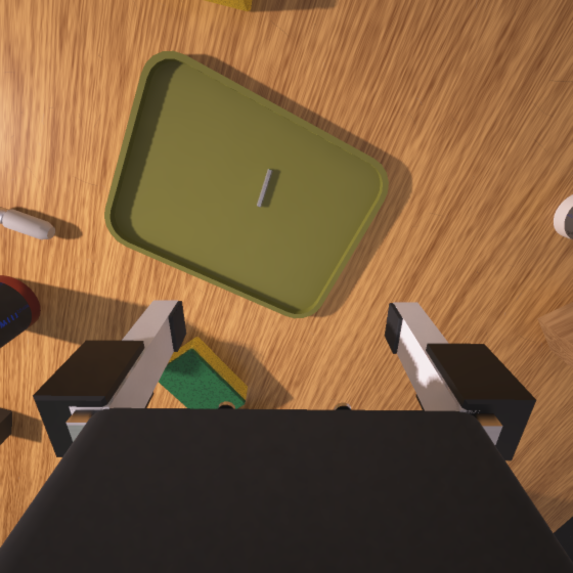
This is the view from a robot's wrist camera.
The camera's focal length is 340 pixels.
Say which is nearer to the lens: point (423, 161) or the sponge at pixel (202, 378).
point (423, 161)

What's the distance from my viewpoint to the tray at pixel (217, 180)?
33.2 centimeters

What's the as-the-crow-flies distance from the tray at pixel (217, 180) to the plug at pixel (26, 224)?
19.5 centimeters

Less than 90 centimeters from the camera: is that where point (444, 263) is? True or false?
true

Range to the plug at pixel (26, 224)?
33.6 centimeters

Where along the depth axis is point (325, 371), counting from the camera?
42.7 centimeters

